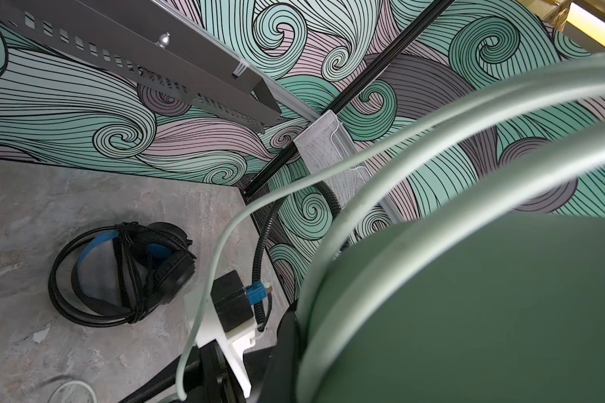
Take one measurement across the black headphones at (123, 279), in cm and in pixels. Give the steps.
Physical span: about 17.4 cm
Edges: (112, 226), (132, 323)
Span in pixels = sqrt((132 - 112)^2 + (323 - 226)^2) = 99 px
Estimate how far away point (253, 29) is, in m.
0.551
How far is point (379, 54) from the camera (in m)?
0.801
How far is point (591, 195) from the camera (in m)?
0.545
